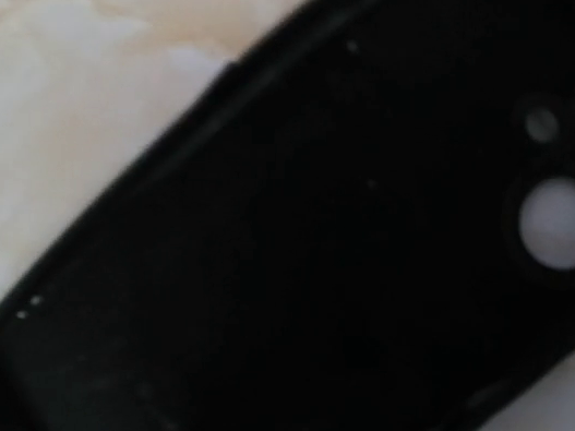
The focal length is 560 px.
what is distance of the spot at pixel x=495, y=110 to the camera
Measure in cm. 9.9 centimetres
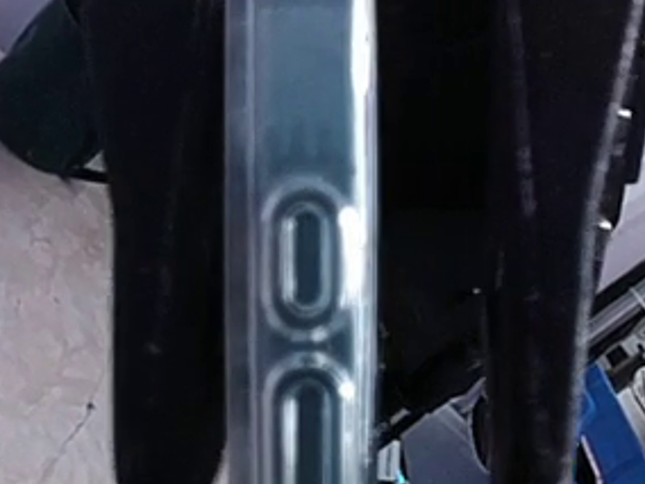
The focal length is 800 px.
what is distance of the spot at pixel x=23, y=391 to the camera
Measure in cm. 32.7 centimetres
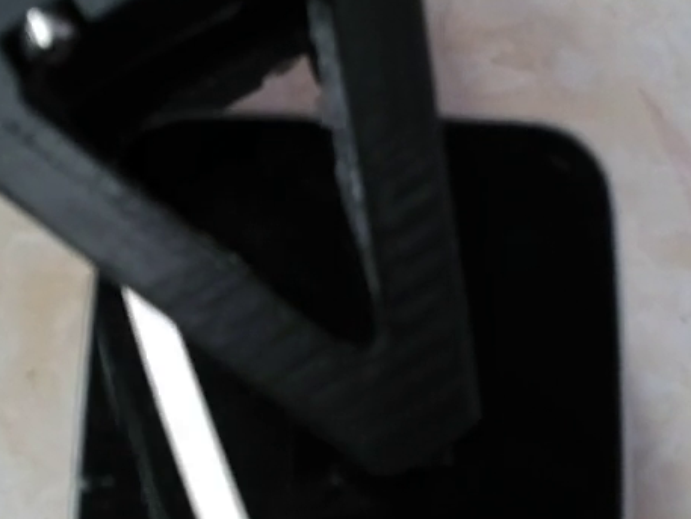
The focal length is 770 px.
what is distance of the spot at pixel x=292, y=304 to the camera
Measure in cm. 8.6 centimetres
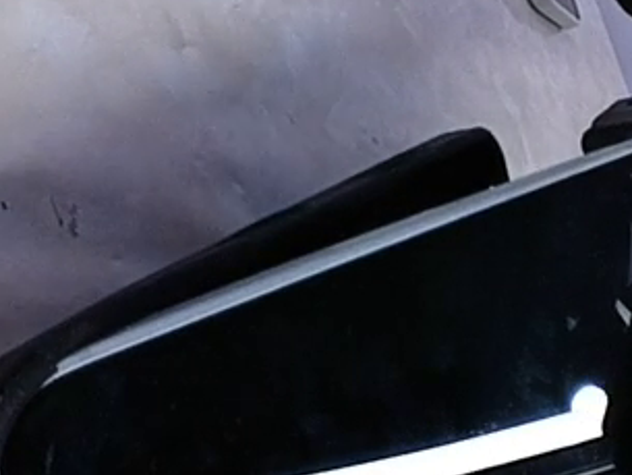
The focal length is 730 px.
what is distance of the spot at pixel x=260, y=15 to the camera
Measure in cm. 18.5 centimetres
